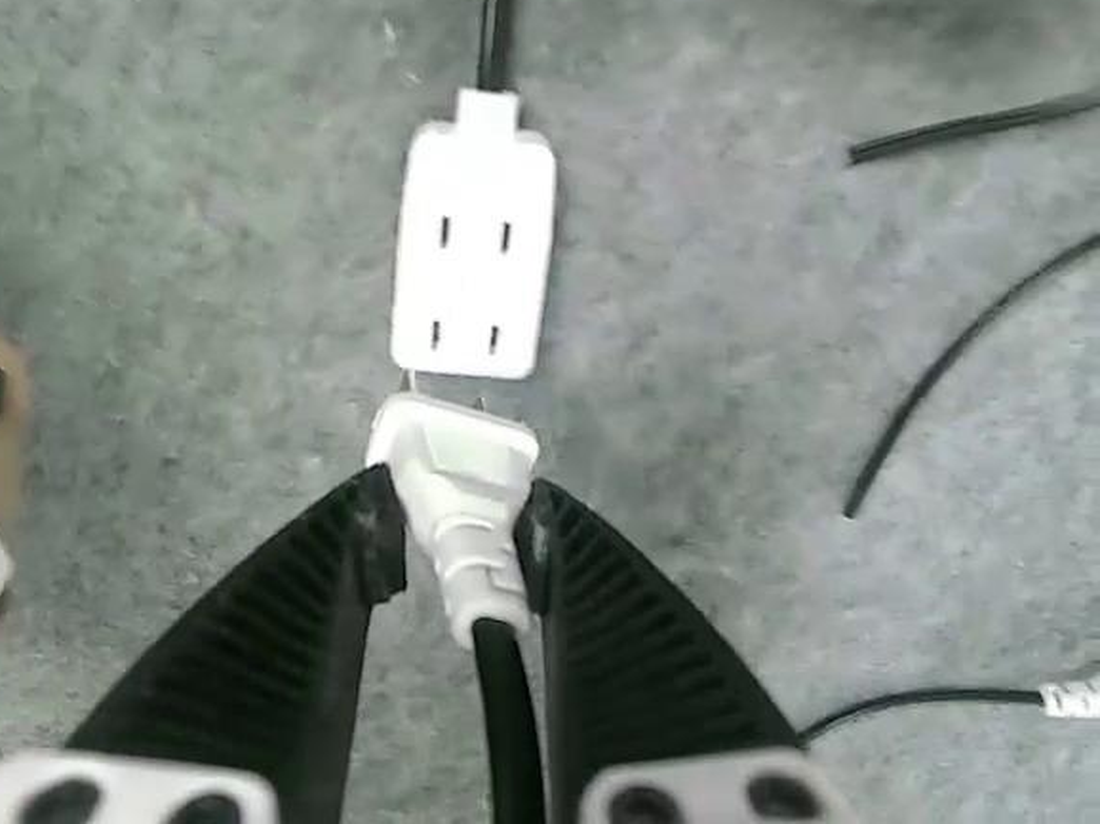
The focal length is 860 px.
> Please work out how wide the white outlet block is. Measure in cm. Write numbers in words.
three centimetres
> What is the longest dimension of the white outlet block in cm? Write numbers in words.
six centimetres
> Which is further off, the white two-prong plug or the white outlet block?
the white outlet block
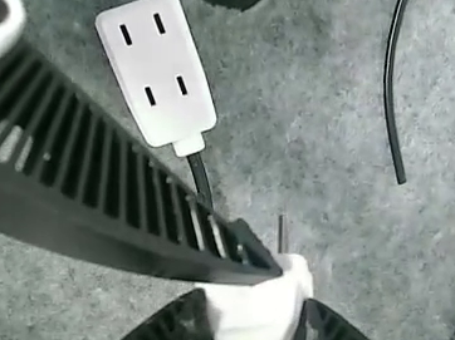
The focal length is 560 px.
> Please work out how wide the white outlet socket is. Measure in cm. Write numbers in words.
three centimetres
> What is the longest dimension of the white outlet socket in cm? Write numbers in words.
six centimetres
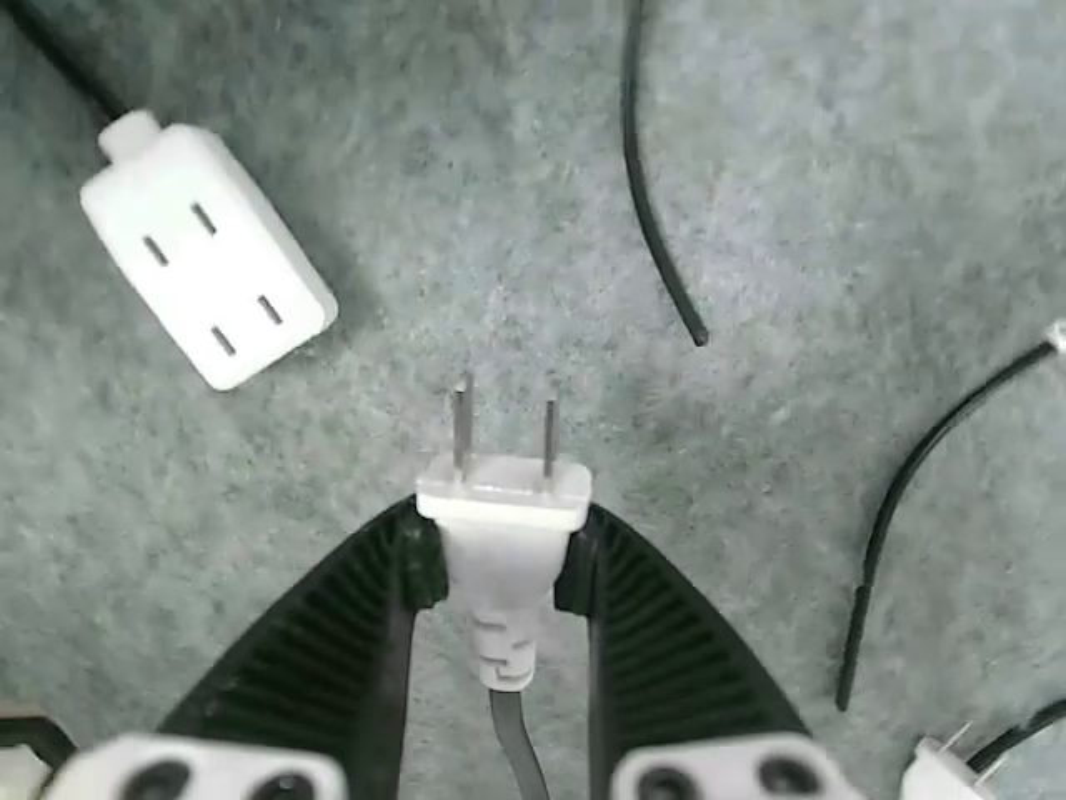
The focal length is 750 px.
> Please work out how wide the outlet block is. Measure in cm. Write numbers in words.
three centimetres
